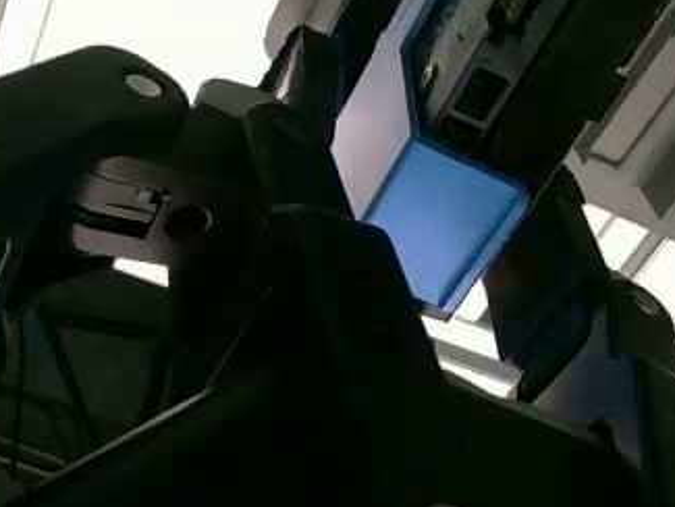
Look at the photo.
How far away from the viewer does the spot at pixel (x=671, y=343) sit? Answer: 119 mm
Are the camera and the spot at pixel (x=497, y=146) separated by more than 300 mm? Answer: no
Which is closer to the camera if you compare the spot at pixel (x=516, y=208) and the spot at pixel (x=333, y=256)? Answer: the spot at pixel (x=333, y=256)
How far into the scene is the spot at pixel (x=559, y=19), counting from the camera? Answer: 116 mm
